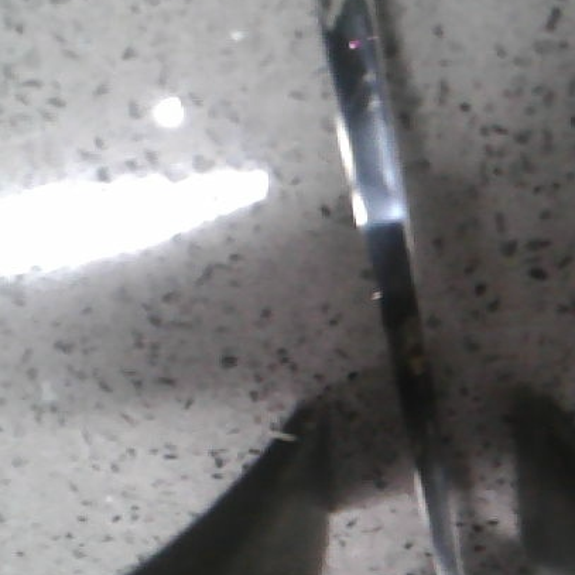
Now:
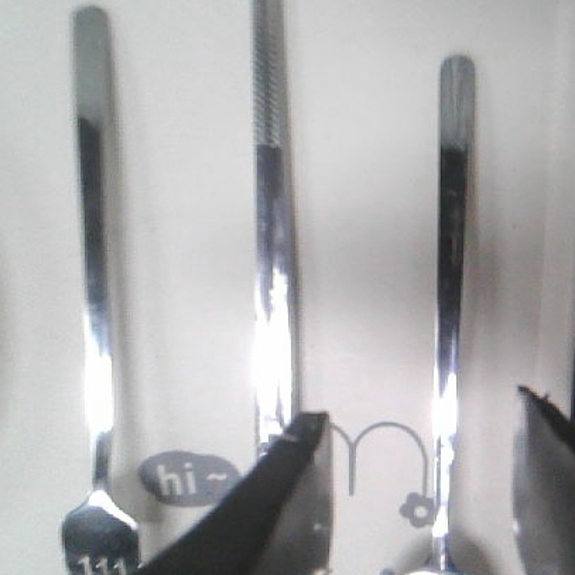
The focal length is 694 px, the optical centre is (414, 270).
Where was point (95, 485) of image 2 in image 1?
out of view
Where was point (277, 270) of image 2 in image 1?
out of view
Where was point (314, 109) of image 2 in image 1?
out of view
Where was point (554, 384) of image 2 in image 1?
out of view
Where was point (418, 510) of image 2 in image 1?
out of view
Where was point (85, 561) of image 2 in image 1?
out of view
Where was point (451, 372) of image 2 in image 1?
out of view
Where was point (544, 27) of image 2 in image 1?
out of view
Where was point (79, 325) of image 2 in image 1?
out of view
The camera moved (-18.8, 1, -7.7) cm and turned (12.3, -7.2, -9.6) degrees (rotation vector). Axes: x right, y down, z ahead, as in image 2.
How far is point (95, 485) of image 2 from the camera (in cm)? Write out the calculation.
In image 1: out of view, so can't triangulate
Depth by eye ~ 21.5 cm
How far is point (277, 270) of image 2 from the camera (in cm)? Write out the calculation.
In image 1: out of view, so can't triangulate
Depth by eye ~ 20.2 cm
